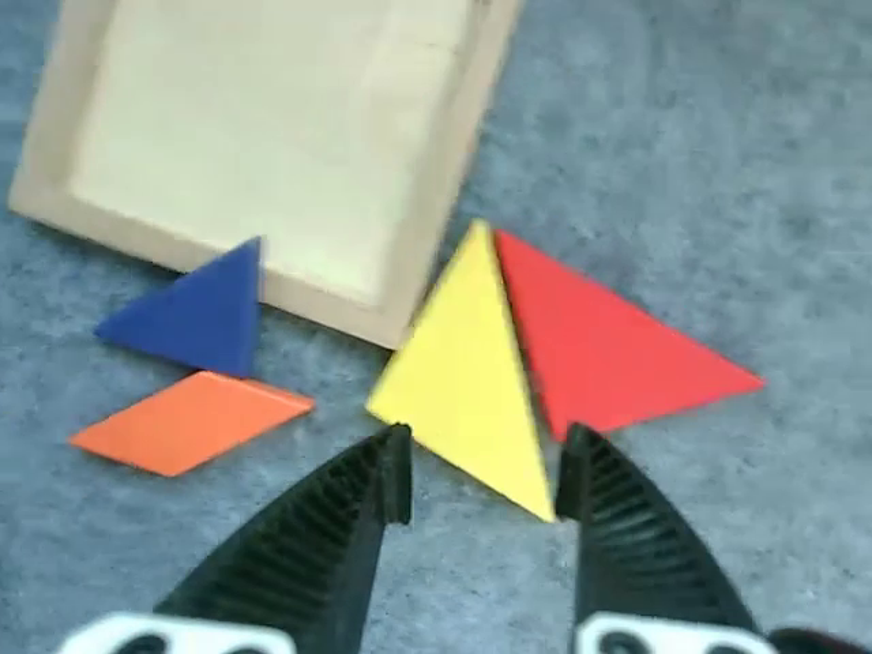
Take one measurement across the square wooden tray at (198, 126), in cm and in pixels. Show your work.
Physical size ≈ 12.3 cm
Opposite edges: (54, 43), (462, 176)
Size in pixels = √((462 − 54)² + (176 − 43)²) = 429 px
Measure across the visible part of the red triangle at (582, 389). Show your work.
Physical size ≈ 4.7 cm
Opposite edges: (555, 436), (632, 305)
Size in pixels = √((632 − 555)² + (436 − 305)²) = 152 px
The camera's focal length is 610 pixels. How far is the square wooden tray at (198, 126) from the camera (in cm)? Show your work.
Depth = focal length × physical size ÷ size in pixels = 610 × 12.3 ÷ 429 = 17.5 cm
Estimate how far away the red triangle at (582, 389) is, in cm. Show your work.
Depth = focal length × physical size ÷ size in pixels = 610 × 4.7 ÷ 152 = 18.9 cm
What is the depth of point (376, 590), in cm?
20.1
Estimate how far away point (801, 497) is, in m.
0.202
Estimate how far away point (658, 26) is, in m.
0.187
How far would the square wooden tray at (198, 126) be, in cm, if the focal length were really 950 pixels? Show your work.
Depth = focal length × physical size ÷ size in pixels = 950 × 12.3 ÷ 429 = 27.2 cm
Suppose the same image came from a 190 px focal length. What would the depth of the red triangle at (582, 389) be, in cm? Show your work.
Depth = focal length × physical size ÷ size in pixels = 190 × 4.7 ÷ 152 = 5.9 cm
